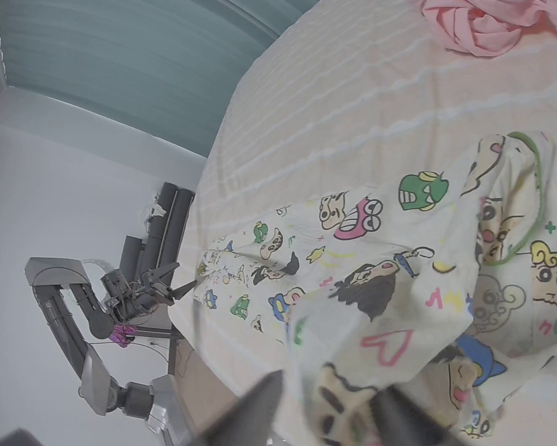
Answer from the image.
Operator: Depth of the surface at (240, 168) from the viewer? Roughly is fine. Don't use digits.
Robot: Sixty-one centimetres.
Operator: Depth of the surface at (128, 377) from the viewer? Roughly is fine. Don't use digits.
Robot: One hundred eighty-four centimetres.
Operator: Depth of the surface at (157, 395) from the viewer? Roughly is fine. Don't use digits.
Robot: Thirty-eight centimetres.
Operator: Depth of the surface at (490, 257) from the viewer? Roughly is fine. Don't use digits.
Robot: Nine centimetres.
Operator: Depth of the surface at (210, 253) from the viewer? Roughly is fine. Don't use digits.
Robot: Forty-eight centimetres.
